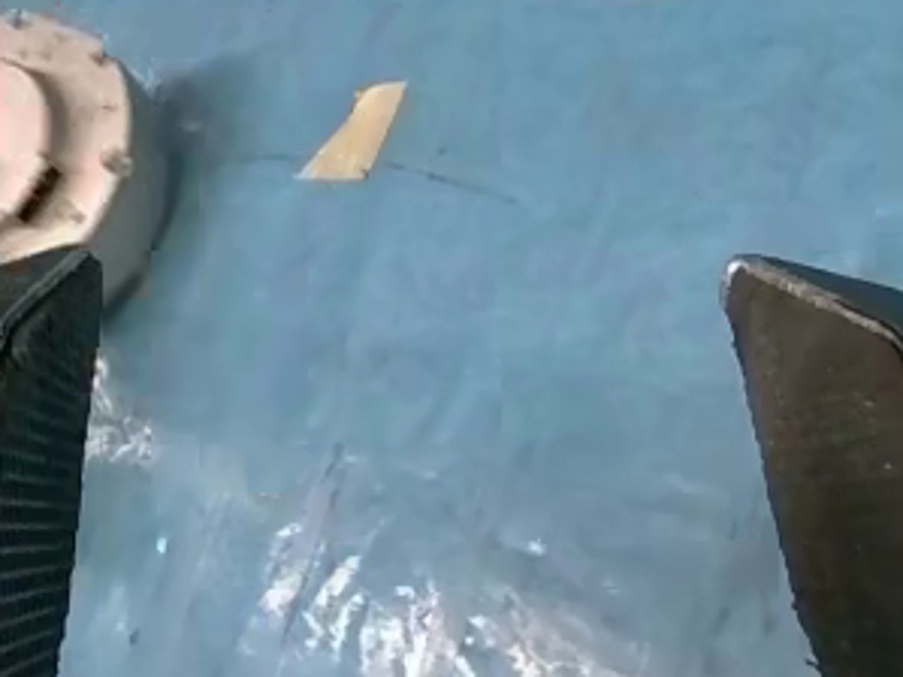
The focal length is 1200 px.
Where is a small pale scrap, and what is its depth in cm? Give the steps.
Position in the image: (351, 152)
Opposite edges: (329, 179), (401, 82)
Apparent size = √((401 − 329)² + (179 − 82)²) = 121 px
Actual size ≈ 2.7 cm
Depth = focal length × actual size / apparent size = 1200 × 2.7 / 121 = 26.8 cm
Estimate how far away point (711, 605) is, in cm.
15.8
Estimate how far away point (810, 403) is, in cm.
9.0
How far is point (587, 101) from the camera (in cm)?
21.8
